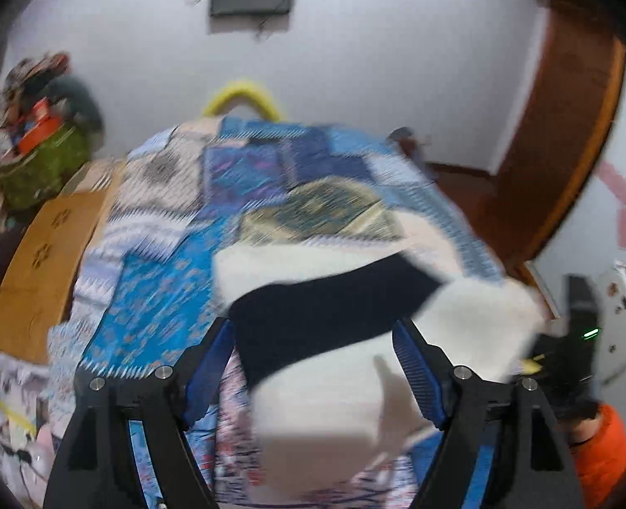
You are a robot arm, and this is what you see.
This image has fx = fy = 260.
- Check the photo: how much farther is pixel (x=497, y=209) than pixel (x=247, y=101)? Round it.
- about 0.42m
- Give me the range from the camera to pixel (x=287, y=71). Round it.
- about 1.09m
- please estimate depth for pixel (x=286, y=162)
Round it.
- about 0.57m
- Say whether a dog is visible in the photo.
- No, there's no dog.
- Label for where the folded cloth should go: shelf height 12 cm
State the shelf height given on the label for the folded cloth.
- The label gives a shelf height of 12 cm.
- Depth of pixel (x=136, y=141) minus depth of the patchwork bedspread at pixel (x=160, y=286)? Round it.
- about 0.84m
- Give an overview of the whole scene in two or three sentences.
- A surface draped with a mostly blue patchwork cover fills the middle of the room, with a white and black cloth lying on it. Pale walls and a brown door stand behind, with a cardboard piece and a cluttered pile on the left. Black gripper fingers with blue pads are in the foreground, and another black device and a bit of orange clothing show at the right.
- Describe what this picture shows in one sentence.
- Two black gripper fingers with blue pads reach toward a black and white cloth lying on a patchwork cover in a room.
